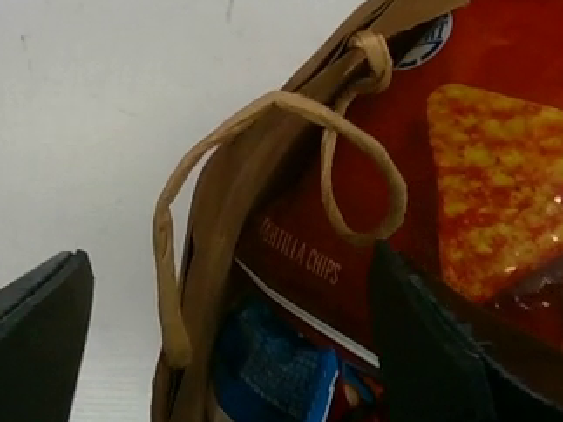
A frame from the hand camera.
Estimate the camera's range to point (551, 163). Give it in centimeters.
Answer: approximately 17.2 centimeters
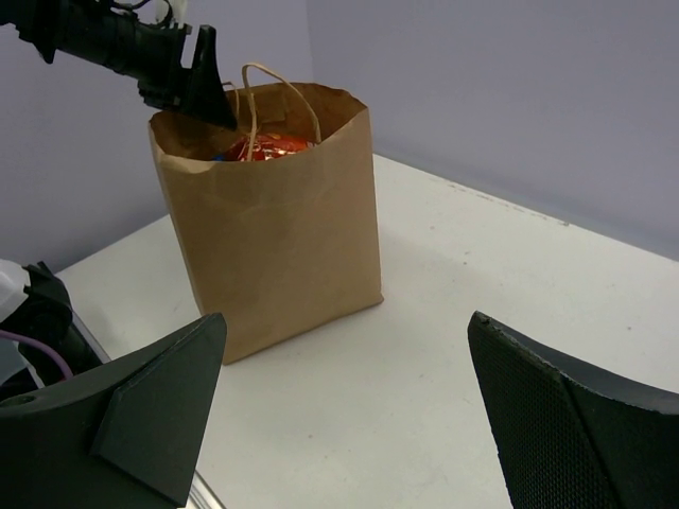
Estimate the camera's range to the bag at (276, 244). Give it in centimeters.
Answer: approximately 47.2 centimeters
